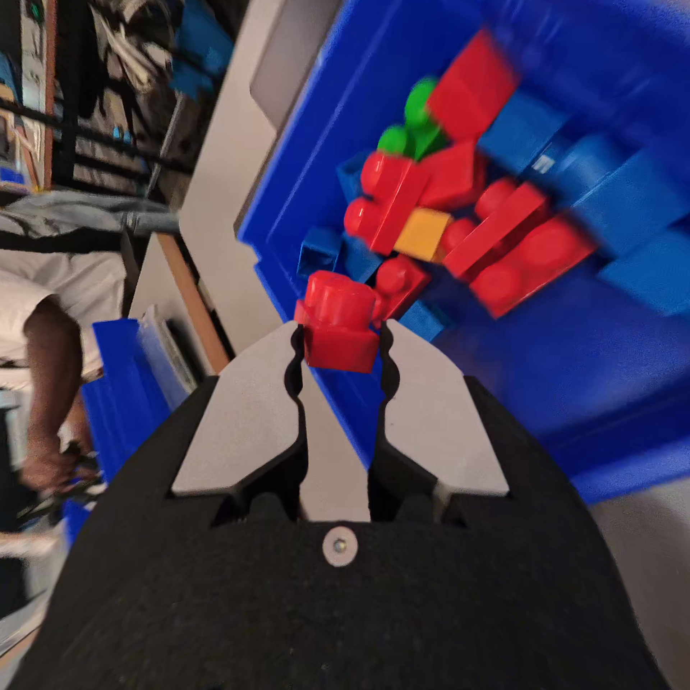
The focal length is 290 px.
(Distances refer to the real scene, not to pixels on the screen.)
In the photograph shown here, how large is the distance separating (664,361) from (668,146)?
11.5 centimetres

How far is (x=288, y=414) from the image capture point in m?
0.08

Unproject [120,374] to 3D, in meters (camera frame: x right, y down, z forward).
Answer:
(-0.388, 0.051, 0.501)

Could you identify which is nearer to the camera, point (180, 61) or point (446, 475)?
point (446, 475)

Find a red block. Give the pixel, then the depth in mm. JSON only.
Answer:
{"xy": [341, 336], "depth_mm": 125}

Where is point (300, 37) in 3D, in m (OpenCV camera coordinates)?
(-0.048, -0.338, 0.318)

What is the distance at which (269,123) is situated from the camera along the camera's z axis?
36.5 cm

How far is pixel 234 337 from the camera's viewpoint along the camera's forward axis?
462 mm

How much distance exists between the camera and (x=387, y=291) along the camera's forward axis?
0.788ft

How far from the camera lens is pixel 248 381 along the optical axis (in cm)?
9.0

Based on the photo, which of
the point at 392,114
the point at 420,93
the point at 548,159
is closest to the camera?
the point at 548,159

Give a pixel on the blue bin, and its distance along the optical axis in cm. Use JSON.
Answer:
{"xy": [560, 392], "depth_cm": 20.1}

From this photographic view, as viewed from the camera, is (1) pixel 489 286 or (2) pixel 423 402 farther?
(1) pixel 489 286

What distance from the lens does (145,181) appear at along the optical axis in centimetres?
228.5

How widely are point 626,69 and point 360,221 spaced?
14.2cm

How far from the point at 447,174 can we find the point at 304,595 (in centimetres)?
23.6

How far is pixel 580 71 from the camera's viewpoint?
13.4cm

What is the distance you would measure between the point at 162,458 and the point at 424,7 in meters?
0.27

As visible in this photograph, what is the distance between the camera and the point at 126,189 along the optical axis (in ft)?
8.08
